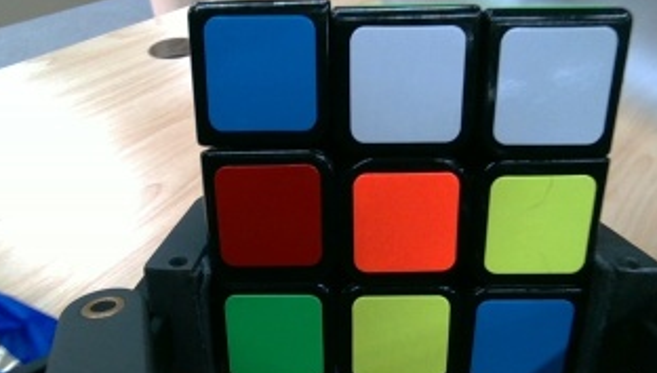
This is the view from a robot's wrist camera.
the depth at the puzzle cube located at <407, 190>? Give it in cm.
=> I'd say 7.1 centimeters.
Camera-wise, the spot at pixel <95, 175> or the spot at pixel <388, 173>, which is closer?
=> I'd say the spot at pixel <388, 173>.
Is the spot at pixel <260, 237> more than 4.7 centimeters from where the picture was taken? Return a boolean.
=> true
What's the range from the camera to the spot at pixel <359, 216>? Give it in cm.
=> Close to 7.3 centimeters.
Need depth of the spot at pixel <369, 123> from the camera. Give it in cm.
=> Somewhere near 7.0 centimeters.
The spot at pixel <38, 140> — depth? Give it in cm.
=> Depth: 32.5 centimeters.
